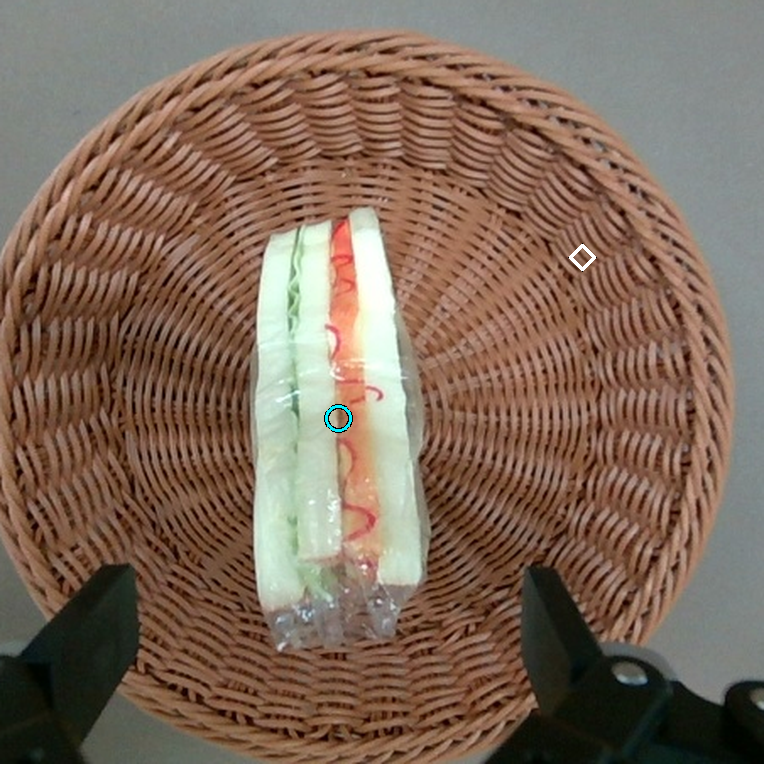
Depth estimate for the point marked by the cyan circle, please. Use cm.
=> Maybe 20.5 cm.
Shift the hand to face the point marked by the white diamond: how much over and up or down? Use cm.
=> Move 9.6 cm right and 7.9 cm up to align with the point marked by the white diamond.
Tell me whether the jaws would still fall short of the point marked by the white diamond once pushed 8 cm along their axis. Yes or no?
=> yes
